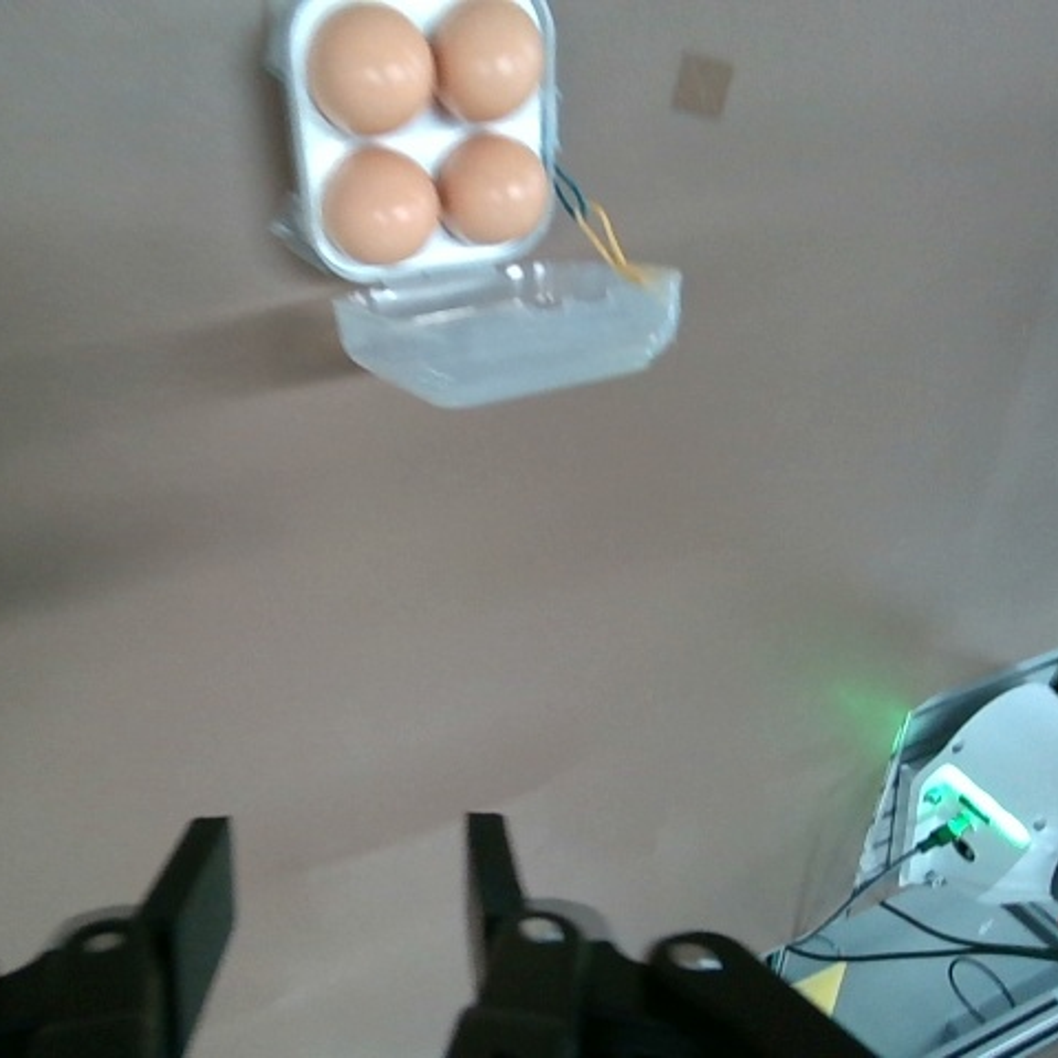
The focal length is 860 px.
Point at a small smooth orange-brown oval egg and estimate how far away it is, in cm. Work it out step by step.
Pixel: (369, 60)
Endpoints: (307, 68), (433, 68)
Size in pixels = 433 − 307 = 126 px
Physical size ≈ 4.2 cm
Depth = focal length × physical size ÷ size in pixels = 860 × 4.2 ÷ 126 = 28.7 cm
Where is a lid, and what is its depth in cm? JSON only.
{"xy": [501, 331], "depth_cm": 25.4}
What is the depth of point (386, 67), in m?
0.279
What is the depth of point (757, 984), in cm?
10.3
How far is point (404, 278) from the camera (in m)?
0.332
